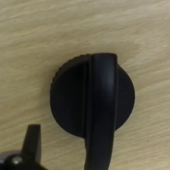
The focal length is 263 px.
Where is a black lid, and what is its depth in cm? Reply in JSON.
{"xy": [101, 97], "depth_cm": 16.7}
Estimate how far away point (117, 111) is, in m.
0.209
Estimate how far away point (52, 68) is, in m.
0.215
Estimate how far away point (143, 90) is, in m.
0.229
